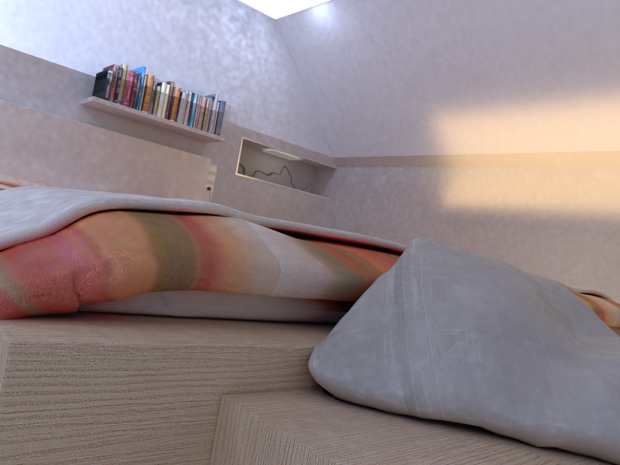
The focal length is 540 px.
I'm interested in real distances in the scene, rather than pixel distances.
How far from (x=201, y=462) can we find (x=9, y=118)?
9.90 ft

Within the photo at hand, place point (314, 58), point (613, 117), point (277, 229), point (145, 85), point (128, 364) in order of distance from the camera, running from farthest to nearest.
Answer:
point (314, 58) → point (145, 85) → point (613, 117) → point (277, 229) → point (128, 364)

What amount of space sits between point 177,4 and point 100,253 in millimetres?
3557

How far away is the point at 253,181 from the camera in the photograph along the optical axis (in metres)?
4.22

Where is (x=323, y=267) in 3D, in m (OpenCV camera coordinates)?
(0.02, 0.05, 0.77)

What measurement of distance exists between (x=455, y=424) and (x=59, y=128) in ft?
10.3

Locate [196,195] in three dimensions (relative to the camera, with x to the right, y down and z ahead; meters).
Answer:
(-0.80, -0.26, 3.79)

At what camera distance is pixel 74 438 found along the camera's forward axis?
18.8 inches

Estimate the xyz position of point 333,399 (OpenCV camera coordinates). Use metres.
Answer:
(0.03, 0.20, 0.63)

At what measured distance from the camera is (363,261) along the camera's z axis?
869mm

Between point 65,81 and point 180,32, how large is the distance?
2.87 ft

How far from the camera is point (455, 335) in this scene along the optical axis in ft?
2.08

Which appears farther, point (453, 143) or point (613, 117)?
point (453, 143)

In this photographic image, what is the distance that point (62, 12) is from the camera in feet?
10.5

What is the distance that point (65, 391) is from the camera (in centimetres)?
47

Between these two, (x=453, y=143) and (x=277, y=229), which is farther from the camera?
(x=453, y=143)

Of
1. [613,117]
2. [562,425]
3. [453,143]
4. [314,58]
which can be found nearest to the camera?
[562,425]

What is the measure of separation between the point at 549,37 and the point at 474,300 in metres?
2.68

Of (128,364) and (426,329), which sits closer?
(128,364)

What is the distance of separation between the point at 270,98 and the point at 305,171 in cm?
89

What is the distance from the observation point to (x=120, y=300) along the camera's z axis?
1.94ft

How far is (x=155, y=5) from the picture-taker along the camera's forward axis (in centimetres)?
358

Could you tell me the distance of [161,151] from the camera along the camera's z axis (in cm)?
359
